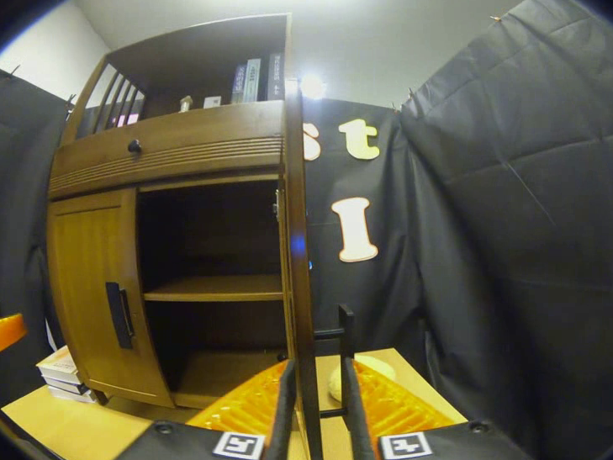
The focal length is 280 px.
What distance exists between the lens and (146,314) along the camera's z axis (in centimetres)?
39.1

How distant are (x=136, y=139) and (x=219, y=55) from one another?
50.5 centimetres

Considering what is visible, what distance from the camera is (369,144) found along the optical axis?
1.301 metres

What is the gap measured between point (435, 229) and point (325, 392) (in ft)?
2.503

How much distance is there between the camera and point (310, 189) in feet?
3.963

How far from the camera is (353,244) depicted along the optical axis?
45.86 inches

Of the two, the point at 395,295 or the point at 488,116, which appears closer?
the point at 488,116

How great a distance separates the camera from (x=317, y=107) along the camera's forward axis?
1337 mm

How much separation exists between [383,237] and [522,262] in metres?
0.663

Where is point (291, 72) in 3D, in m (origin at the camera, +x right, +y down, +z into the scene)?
(-0.036, -0.367, 0.471)

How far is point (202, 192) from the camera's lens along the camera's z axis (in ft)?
1.560

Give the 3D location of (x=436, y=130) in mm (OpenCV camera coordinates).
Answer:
(543, -490, 992)

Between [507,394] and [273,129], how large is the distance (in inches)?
39.68

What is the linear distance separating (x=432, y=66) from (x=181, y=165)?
5.792 ft

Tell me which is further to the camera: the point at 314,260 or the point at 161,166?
the point at 314,260

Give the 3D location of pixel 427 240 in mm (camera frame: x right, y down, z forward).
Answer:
(470, 39, 982)

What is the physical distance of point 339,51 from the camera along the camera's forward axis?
1368 millimetres

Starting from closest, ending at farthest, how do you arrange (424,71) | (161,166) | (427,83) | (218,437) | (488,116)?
(218,437), (161,166), (488,116), (427,83), (424,71)

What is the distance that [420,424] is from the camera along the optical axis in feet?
0.217

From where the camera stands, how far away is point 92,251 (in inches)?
15.19

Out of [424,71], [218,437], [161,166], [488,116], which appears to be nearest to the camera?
[218,437]

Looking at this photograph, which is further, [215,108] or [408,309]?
[408,309]

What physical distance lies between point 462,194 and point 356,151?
61.5cm
